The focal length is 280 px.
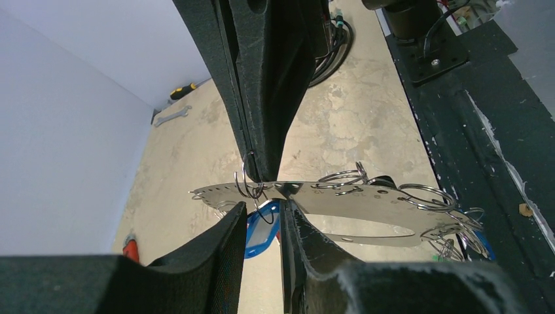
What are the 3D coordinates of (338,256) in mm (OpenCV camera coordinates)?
(16, 26, 77)

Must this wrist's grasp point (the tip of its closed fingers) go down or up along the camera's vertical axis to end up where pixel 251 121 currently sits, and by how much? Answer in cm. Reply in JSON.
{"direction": "up", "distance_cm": 4.2}

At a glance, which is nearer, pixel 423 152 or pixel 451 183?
pixel 451 183

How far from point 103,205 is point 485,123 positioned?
2.666 ft

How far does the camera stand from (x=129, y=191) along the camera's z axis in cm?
78.0

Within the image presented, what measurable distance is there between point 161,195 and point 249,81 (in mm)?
591

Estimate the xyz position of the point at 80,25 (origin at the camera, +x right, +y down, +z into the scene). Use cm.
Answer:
(-51.4, -34.1, 70.8)

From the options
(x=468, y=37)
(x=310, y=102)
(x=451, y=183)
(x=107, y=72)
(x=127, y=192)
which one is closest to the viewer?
(x=451, y=183)

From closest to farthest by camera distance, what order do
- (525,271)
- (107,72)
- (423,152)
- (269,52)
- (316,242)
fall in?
1. (316,242)
2. (269,52)
3. (525,271)
4. (423,152)
5. (107,72)

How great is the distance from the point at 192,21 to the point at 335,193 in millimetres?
107

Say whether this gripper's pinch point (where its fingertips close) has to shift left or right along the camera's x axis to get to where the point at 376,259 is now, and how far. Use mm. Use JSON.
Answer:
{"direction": "right", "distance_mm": 112}

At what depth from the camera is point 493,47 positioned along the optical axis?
0.334 m

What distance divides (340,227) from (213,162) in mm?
323

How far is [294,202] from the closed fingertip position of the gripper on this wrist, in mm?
15

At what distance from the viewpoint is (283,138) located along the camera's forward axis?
149 mm

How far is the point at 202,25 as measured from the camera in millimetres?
119

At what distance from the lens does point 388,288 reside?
1.30 inches

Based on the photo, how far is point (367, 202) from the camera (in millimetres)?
157

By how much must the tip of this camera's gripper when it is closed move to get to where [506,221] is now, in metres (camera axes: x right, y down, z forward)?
(0.212, 0.032, 0.104)

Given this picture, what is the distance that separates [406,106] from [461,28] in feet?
0.426

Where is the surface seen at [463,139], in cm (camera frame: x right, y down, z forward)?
(20.1, -2.3, 30.8)

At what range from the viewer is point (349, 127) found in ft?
1.361

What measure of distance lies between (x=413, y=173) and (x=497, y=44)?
0.608 ft

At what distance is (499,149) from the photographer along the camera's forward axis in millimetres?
280

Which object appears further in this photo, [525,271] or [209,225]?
[209,225]

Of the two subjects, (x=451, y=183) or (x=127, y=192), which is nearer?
(x=451, y=183)

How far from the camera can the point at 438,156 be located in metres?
0.318
